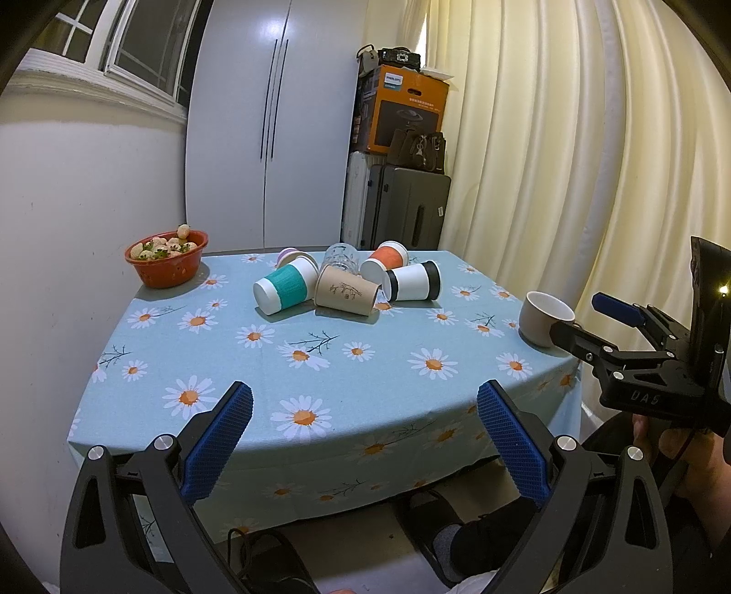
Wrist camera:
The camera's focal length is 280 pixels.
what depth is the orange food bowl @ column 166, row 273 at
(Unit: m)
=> 0.413 meters
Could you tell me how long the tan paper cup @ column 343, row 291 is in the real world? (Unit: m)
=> 0.091 meters
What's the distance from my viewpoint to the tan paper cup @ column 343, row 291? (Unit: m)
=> 0.419 meters
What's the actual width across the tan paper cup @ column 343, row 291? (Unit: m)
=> 0.057 meters
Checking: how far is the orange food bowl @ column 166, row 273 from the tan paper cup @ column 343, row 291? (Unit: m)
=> 0.329 meters
